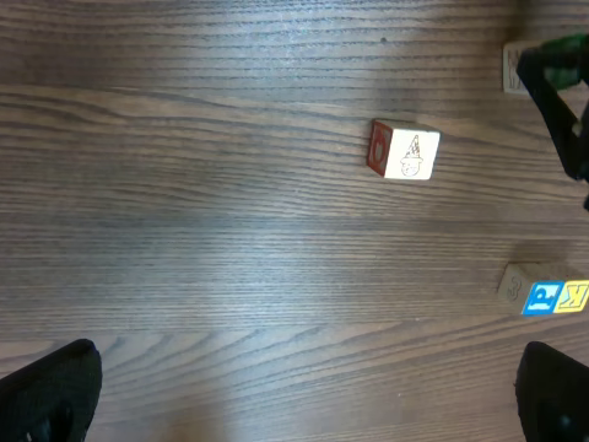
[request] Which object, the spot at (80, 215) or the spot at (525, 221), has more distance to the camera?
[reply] the spot at (525, 221)
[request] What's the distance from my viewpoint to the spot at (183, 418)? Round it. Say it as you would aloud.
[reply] thirty-two centimetres
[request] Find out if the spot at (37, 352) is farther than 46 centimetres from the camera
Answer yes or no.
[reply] no
